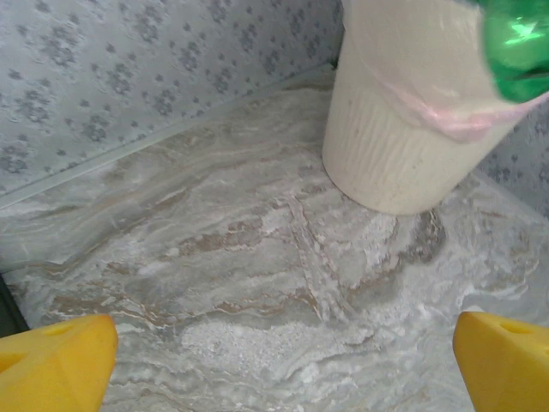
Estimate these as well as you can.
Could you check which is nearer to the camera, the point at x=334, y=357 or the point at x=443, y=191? the point at x=334, y=357
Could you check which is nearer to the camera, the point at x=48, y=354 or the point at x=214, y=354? the point at x=48, y=354
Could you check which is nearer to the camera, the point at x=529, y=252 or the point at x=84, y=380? the point at x=84, y=380
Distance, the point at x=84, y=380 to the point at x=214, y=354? roughly 12.7 in
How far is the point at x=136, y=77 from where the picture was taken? roughly 19.7 in
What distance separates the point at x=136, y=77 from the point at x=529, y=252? roughly 25.5 in
